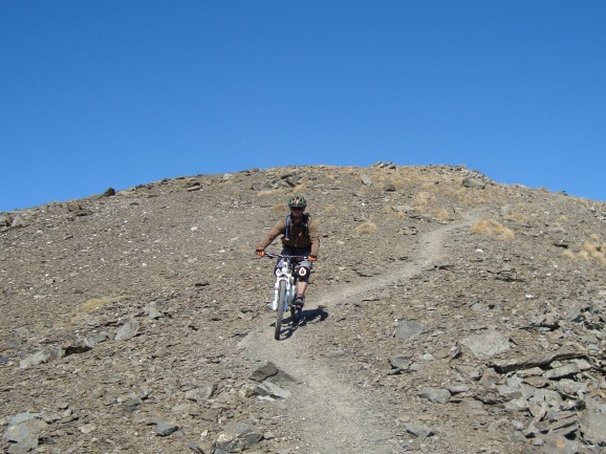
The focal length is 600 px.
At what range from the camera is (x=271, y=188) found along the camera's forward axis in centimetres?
3086

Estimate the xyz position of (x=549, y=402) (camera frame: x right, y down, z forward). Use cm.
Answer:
(415, 294, 986)

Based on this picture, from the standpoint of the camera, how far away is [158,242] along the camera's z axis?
23.5m

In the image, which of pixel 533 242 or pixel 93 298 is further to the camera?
pixel 533 242

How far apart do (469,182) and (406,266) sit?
16.0 metres

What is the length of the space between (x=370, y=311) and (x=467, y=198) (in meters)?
17.2

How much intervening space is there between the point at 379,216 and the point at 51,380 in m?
16.9

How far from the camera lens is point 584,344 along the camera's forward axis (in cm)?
1186

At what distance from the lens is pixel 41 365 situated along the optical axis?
12.5m

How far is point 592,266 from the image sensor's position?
19504 millimetres

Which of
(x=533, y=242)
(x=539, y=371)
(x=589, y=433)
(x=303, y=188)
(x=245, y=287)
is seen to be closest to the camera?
(x=589, y=433)

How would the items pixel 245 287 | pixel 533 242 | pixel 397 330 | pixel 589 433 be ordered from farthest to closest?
pixel 533 242 > pixel 245 287 > pixel 397 330 > pixel 589 433

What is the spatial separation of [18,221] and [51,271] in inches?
309

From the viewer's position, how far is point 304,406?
395 inches

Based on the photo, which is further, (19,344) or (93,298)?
(93,298)

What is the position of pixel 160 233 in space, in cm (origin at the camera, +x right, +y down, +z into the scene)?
(-586, 27, 2489)

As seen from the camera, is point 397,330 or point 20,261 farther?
point 20,261

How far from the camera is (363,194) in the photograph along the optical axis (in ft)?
96.4

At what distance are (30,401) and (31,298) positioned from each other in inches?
351

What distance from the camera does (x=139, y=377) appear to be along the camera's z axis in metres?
11.3

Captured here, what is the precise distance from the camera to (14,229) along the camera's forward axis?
27.1 metres

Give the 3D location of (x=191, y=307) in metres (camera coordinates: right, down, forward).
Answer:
(-2.92, 2.12, 15.75)

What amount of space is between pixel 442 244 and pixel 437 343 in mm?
9539
